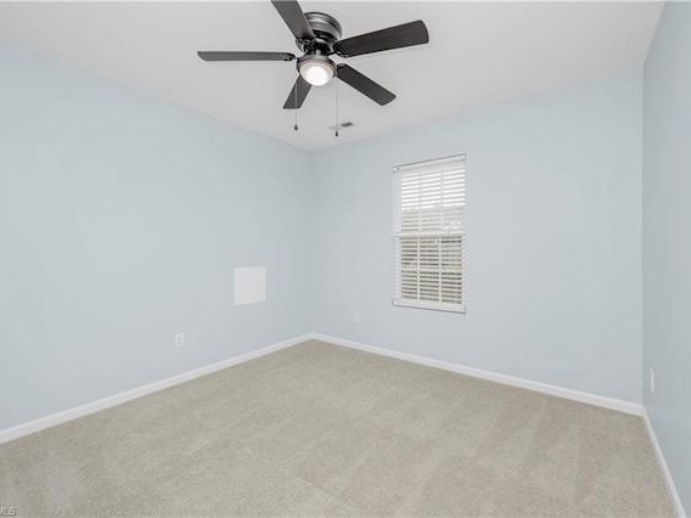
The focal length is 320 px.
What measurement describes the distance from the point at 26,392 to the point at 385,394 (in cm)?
260

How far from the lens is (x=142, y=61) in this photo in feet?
7.87

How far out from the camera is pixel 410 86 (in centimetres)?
270

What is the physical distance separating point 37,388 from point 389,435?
247cm

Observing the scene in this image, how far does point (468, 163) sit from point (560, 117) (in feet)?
2.64

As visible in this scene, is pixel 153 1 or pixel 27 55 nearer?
pixel 153 1

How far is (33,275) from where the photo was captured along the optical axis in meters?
2.30

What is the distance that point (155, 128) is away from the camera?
9.63ft

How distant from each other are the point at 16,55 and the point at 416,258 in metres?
3.59

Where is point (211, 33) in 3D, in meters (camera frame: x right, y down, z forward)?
(-0.84, -1.41, 2.05)

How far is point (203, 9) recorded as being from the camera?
1848mm

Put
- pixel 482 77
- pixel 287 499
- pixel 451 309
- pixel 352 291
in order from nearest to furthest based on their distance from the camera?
pixel 287 499 → pixel 482 77 → pixel 451 309 → pixel 352 291

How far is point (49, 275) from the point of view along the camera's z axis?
2.37 meters

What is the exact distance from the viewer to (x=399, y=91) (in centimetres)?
280

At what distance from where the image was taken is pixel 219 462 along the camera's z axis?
6.34 feet

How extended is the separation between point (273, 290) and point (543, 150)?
3.18 meters

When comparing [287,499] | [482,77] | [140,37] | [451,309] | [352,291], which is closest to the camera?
[287,499]

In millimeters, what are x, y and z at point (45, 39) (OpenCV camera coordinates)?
(-1958, -1437, 2169)

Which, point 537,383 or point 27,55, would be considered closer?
point 27,55

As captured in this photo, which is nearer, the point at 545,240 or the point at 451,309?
the point at 545,240

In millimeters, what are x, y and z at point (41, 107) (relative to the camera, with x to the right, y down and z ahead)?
(-2128, -1064, 2329)

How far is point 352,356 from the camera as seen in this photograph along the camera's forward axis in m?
3.78

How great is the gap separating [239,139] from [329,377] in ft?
8.95
